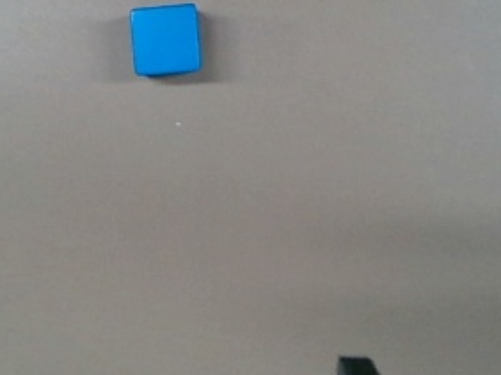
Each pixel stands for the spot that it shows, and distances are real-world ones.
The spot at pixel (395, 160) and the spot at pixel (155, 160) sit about 196 mm from each other.
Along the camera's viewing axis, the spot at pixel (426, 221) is 587 mm out.
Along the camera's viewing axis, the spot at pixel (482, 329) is 606 mm out.
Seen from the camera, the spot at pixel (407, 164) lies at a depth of 577 mm.
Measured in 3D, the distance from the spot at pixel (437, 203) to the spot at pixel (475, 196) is 31 mm.
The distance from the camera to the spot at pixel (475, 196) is 585 mm.
